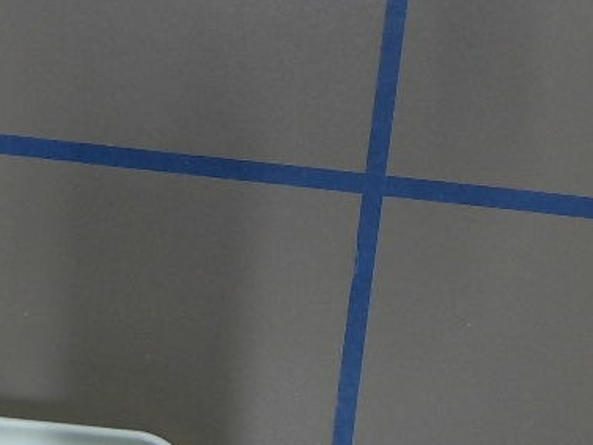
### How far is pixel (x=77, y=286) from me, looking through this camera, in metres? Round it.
It's 0.36 m away.

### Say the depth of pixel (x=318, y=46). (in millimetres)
It's 361 mm away.

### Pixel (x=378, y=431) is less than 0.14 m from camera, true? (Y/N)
N

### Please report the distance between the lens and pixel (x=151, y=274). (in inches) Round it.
14 in from the camera.

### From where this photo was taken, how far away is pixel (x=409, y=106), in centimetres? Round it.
Looks like 36 cm.

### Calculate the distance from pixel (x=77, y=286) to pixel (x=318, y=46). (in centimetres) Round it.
I get 17 cm.

